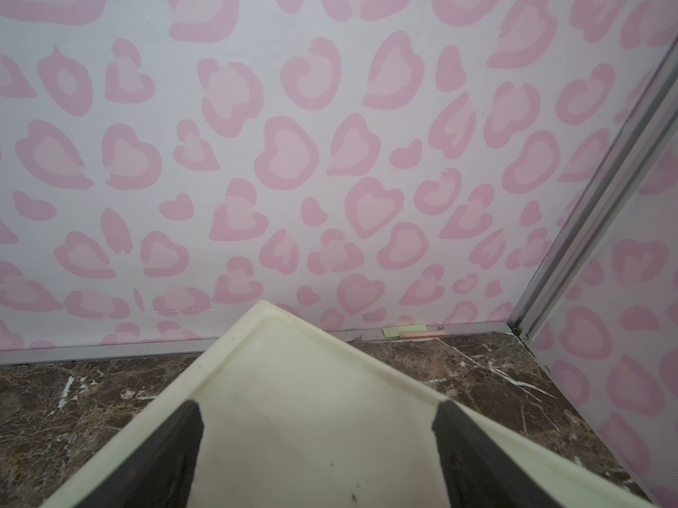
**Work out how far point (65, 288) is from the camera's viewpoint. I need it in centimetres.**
33.1 cm

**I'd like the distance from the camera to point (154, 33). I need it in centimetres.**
23.5 cm

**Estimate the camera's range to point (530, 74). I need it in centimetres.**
31.5 cm

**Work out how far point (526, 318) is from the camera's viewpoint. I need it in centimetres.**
49.6 cm

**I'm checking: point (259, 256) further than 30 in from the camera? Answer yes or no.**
no

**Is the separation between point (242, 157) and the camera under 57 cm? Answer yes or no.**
yes

